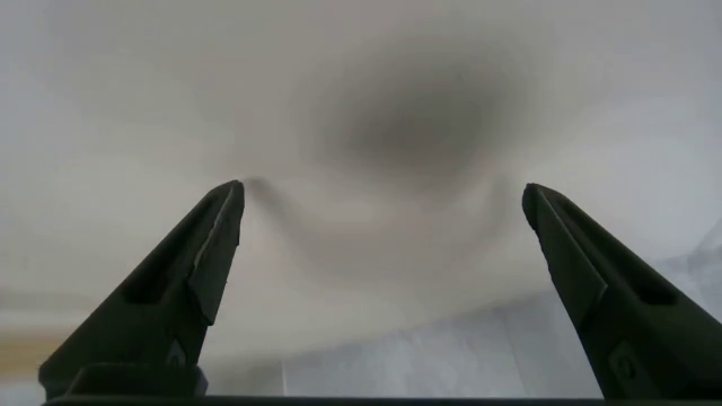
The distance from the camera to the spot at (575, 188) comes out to 18 centimetres.
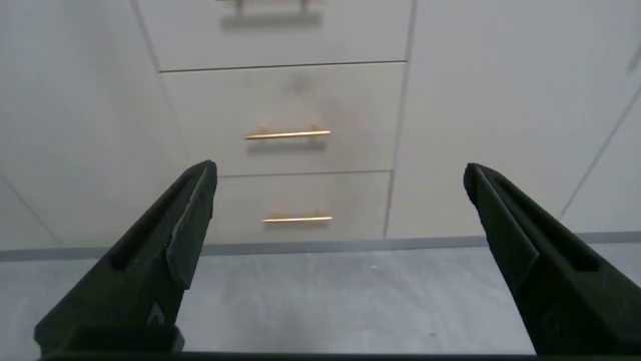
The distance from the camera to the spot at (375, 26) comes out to 49 centimetres.
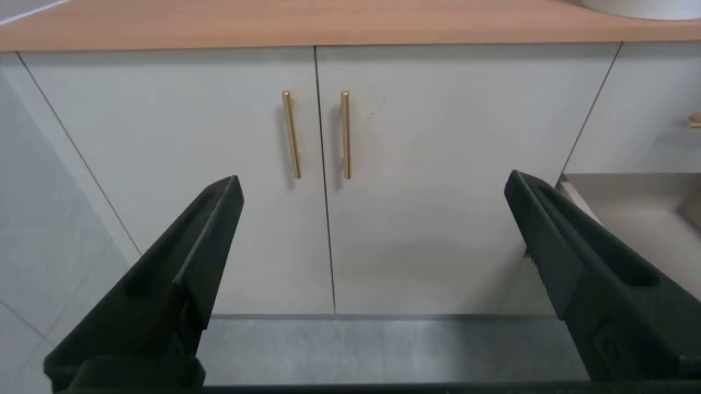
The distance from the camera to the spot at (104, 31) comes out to 43 centimetres.
